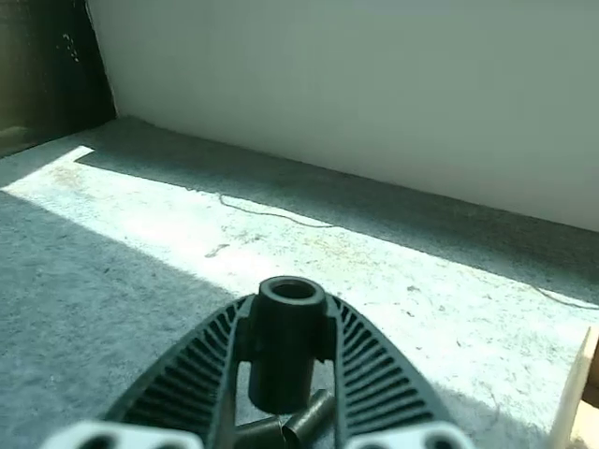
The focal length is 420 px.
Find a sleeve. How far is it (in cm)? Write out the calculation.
Position in the image: (285, 341)
Edge pixels: (284, 413), (296, 277)
Span in pixels = sqrt((296 - 284)^2 + (413 - 277)^2) = 137 px
Physical span: about 3.9 cm
Distance = focal length * physical span / span in pixels = 420 * 3.9 / 137 = 12.0 cm
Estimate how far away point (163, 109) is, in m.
0.679
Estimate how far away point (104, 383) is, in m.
0.284
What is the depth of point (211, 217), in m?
0.462
